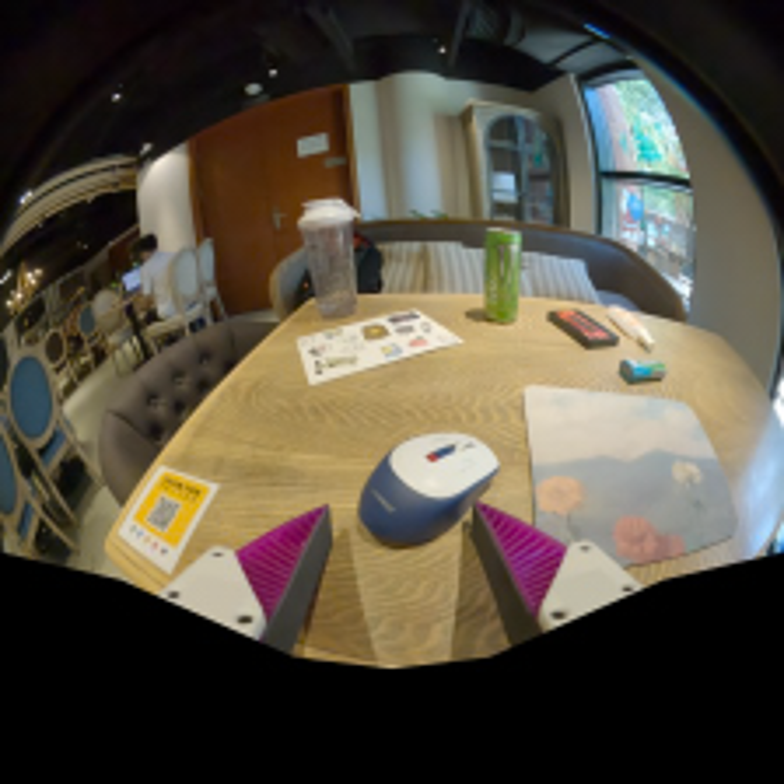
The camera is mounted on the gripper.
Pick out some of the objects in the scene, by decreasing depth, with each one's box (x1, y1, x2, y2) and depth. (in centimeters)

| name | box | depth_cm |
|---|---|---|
| blue upholstered chair | [196, 238, 228, 318] | 249.1 |
| striped cushion | [378, 242, 427, 294] | 130.6 |
| striped cushion | [424, 242, 483, 294] | 118.8 |
| striped cushion | [522, 252, 602, 304] | 111.9 |
| brown tufted chair | [98, 322, 273, 504] | 55.4 |
| clear plastic cup | [298, 200, 360, 318] | 44.0 |
| green can | [483, 228, 522, 322] | 43.7 |
| white sticker sheet | [298, 312, 462, 385] | 42.9 |
| black and red box | [550, 308, 620, 350] | 42.9 |
| blue battery | [620, 360, 665, 385] | 30.3 |
| yellow QR code card | [119, 466, 217, 574] | 19.9 |
| blue and white computer mouse | [360, 434, 500, 546] | 19.4 |

